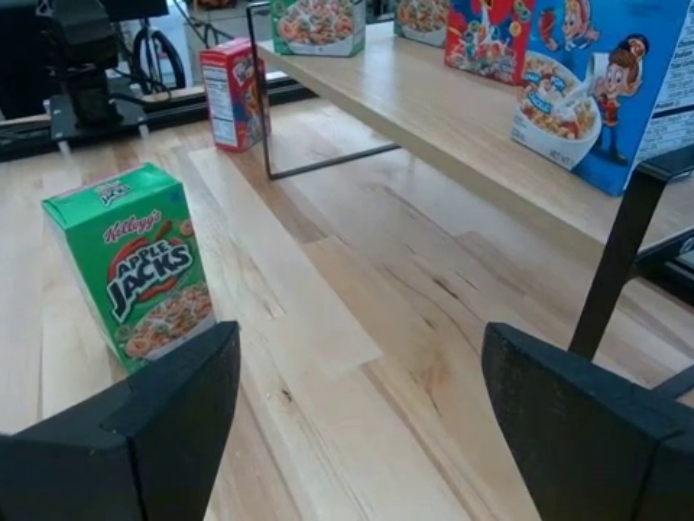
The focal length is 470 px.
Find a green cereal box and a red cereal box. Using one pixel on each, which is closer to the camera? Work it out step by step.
Green cereal box: at (120, 219), depth ≈ 26.5 cm
Red cereal box: at (230, 78), depth ≈ 55.3 cm
Depths: 26.5 < 55.3
Closer to the camera: green cereal box
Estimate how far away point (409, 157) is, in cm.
57.5
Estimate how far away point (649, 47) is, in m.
0.17
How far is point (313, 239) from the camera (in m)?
0.44
